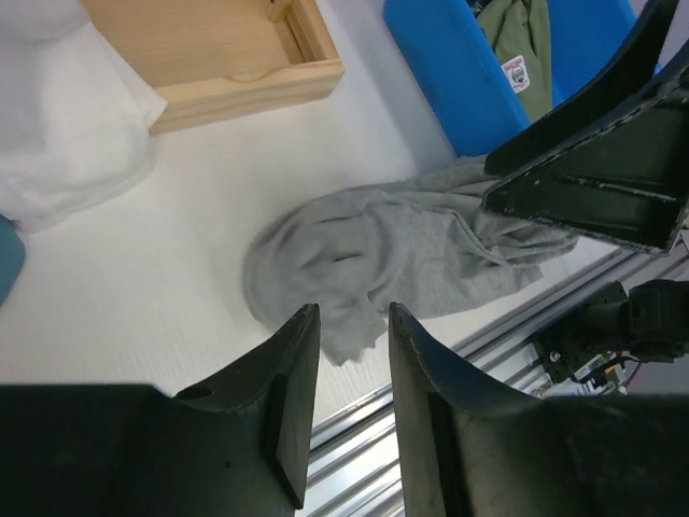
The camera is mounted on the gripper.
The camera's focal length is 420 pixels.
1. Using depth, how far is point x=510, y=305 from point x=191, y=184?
About 40.2 centimeters
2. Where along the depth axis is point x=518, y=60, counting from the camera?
About 56.3 centimeters
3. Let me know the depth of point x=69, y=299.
About 33.8 centimeters
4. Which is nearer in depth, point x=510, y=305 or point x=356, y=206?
Point x=356, y=206
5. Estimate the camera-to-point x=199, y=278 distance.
About 38.3 centimeters
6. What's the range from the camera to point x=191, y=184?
About 39.6 centimeters
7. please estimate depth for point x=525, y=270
About 50.1 centimeters
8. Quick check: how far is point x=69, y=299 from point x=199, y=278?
About 10.2 centimeters
